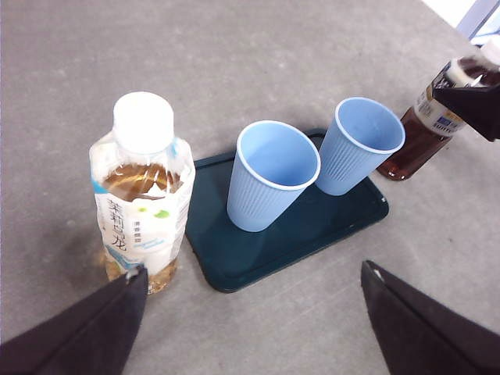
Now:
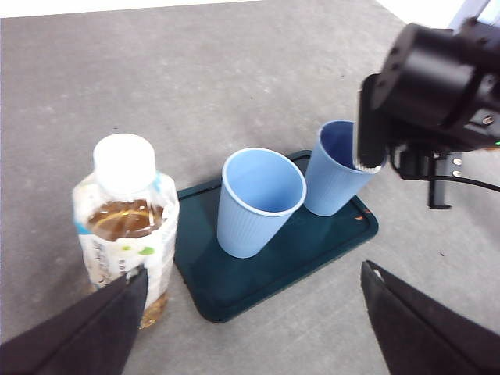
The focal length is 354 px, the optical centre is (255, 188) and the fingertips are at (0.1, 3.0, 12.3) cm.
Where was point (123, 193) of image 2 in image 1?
[140, 153]
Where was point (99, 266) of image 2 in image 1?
[113, 227]
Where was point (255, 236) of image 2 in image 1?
[266, 210]
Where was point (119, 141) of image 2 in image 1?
[139, 99]
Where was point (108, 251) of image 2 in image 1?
[123, 211]
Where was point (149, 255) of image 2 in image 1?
[164, 218]
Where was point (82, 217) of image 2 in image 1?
[98, 176]
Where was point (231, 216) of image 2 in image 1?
[244, 188]
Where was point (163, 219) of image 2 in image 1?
[180, 183]
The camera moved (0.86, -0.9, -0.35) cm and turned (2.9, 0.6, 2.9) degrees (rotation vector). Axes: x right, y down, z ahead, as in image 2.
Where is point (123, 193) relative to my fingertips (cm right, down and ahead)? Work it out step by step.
In image 1: (140, 153)
Lens distortion: small
With the camera's turn undone = (140, 153) rotated by (-2.9, -0.6, -2.9) degrees = (135, 177)
Parallax in y = 177 - 193 = -16 px
Pixels from centre = 177 - 188 = -11 px
Depth = (focal length × move down - pixels from centre × move ahead) / parallax = (354 × (-0.9) - (-11) × (-0.35)) / (-16) = (-318.6 - 3.85) / (-16) = -322.45 / (-16) = 20.2 cm
Right of the camera = (x - centre x) × depth / focal length = (123 - 255) × 20.2 / 354 = -7.5 cm
Down from the camera = (y - centre y) × depth / focal length = (193 - 188) × 20.2 / 354 = 0.3 cm
From the fingertips = (right, down, depth) - fingertips = (-7.5, 0.3, 20.2) - (0.1, 3.0, 12.3) = (-7.6, -2.7, 7.9) cm
Would closing now pinch that exact spot? no
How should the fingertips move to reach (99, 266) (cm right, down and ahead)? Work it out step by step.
In image 1: (113, 227)
Lens distortion: small
With the camera's turn undone = (113, 227) rotated by (-2.9, -0.6, -2.9) degrees = (110, 253)
Parallax in y = 253 - 266 = -13 px
Pixels from centre = 253 - 188 = 65 px
Depth = (focal length × move down - pixels from centre × move ahead) / parallax = (354 × (-0.9) - 65 × (-0.35)) / (-13) = (-318.6 - (-22.75)) / (-13) = -295.85 / (-13) = 22.8 cm
Right of the camera = (x - centre x) × depth / focal length = (99 - 255) × 22.8 / 354 = -10.0 cm
Down from the camera = (y - centre y) × depth / focal length = (266 - 188) × 22.8 / 354 = 5.0 cm
From the fingertips = (right, down, depth) - fingertips = (-10.0, 5.0, 22.8) - (0.1, 3.0, 12.3) = (-10.1, 2.0, 10.5) cm
Would closing now pinch that exact spot? no
